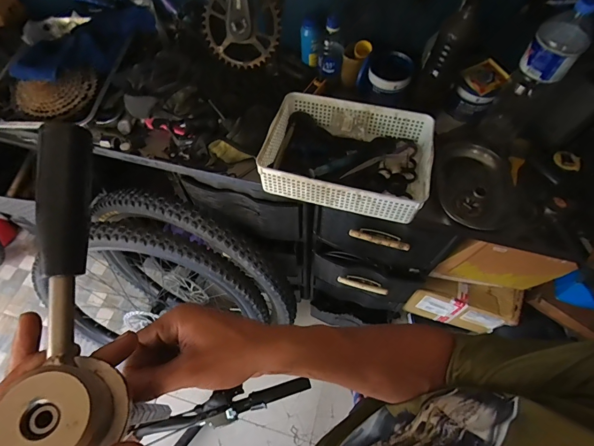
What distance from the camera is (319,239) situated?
3.162 ft

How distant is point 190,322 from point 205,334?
0.017 metres

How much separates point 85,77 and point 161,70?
183mm

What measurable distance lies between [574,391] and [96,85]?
94.8 cm

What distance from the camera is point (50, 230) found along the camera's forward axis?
0.646ft

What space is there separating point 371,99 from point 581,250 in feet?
1.788

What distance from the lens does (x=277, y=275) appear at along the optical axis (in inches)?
37.53

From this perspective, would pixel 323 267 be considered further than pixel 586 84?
Yes

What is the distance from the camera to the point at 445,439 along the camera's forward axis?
273 millimetres

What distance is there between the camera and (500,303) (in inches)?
40.13

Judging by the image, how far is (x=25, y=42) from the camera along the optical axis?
2.882ft

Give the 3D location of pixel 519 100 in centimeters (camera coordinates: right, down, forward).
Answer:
(46.7, -25.7, 73.0)

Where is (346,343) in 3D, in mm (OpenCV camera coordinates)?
(49, 120, 345)

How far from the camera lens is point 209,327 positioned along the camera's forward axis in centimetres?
29.4

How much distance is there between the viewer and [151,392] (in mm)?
276

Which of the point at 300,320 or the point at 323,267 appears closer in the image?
the point at 323,267

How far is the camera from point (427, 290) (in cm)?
105.8

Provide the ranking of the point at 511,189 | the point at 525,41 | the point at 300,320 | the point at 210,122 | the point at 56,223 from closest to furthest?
the point at 56,223, the point at 525,41, the point at 511,189, the point at 210,122, the point at 300,320

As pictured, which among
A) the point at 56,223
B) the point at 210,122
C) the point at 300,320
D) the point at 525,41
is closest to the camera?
the point at 56,223

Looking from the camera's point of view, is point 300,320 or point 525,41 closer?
point 525,41

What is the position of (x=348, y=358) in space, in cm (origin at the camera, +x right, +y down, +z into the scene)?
(5.1, 13.3, 34.2)

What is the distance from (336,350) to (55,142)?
281 mm

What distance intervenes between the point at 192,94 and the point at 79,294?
3.323 ft
